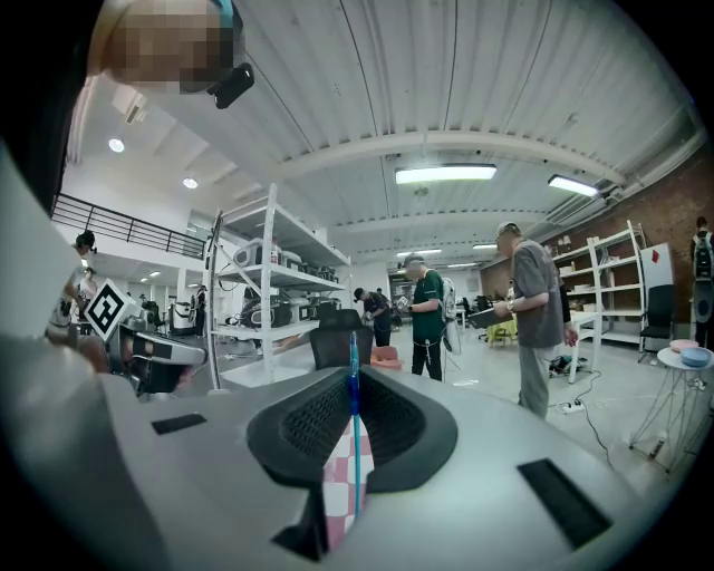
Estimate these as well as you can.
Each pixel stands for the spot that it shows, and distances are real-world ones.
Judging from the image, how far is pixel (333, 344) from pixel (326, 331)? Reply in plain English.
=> Straight line: 0.4 ft.
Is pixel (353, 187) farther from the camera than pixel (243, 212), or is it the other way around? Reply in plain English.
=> I think pixel (353, 187).
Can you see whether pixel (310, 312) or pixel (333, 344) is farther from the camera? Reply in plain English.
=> Pixel (310, 312) is further.
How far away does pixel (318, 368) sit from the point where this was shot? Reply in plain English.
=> That's 4.0 ft.
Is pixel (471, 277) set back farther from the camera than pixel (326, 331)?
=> Yes.
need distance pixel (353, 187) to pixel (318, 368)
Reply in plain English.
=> 8.1 ft
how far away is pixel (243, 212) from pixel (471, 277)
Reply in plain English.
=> 19.6 ft
